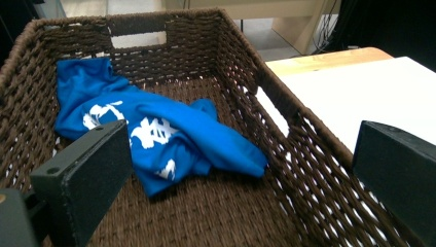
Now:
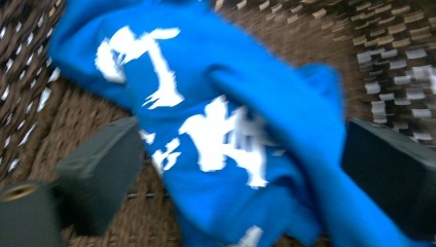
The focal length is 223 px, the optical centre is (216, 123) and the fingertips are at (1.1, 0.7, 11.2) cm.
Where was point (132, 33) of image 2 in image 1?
[99, 106]
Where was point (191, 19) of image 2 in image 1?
[127, 94]
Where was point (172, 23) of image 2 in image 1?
[119, 98]
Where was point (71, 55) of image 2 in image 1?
[69, 124]
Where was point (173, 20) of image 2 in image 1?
[119, 97]
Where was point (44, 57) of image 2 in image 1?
[53, 131]
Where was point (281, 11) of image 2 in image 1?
[179, 81]
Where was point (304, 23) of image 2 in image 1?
[195, 82]
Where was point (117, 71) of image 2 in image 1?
[96, 123]
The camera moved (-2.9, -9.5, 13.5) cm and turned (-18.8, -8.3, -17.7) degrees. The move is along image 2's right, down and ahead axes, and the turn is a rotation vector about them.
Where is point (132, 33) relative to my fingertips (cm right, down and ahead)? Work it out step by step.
Same point in image 1: (99, 106)
Lens distortion: small
With the camera's turn undone = (99, 106) rotated by (18.8, 8.3, 17.7) degrees = (150, -1)
Shift in y = -1 - 33 = -34 px
Pixels from centre = -1 - 123 = -124 px
Depth = (focal length × move down - pixels from centre × move ahead) / shift = (223 × (-9.5) - (-124) × 13.5) / (-34) = (-2118.5 - (-1674)) / (-34) = -444.5 / (-34) = 13.1 cm
Right of the camera = (x - centre x) × depth / focal length = (132 - 216) × 13.1 / 223 = -4.9 cm
Down from the camera = (y - centre y) × depth / focal length = (33 - 123) × 13.1 / 223 = -5.3 cm
From the fingertips = (right, down, depth) - fingertips = (-4.9, -5.3, 13.1) - (1.1, 0.7, 11.2) = (-6.0, -6.0, 1.9) cm
Between the fingers? no
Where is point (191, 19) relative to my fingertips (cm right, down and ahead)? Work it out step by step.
Same point in image 1: (127, 94)
Lens distortion: small
With the camera's turn undone = (127, 94) rotated by (18.8, 8.3, 17.7) degrees = (180, -6)
Shift in y = -6 - 19 = -25 px
Pixels from centre = -6 - 123 = -129 px
Depth = (focal length × move down - pixels from centre × move ahead) / shift = (223 × (-9.5) - (-129) × 13.5) / (-25) = (-2118.5 - (-1741.5)) / (-25) = -377 / (-25) = 15.1 cm
Right of the camera = (x - centre x) × depth / focal length = (191 - 216) × 15.1 / 223 = -1.7 cm
Down from the camera = (y - centre y) × depth / focal length = (19 - 123) × 15.1 / 223 = -7.0 cm
From the fingertips = (right, down, depth) - fingertips = (-1.7, -7.0, 15.1) - (1.1, 0.7, 11.2) = (-2.8, -7.7, 3.9) cm
Between the fingers? no
